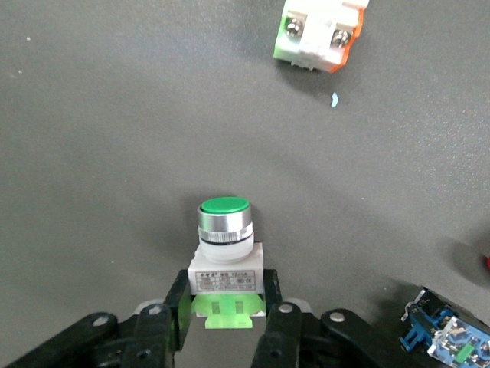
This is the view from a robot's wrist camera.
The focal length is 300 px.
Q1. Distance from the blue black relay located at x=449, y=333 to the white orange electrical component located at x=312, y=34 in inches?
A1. 6.0

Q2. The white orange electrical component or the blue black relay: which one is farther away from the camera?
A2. blue black relay

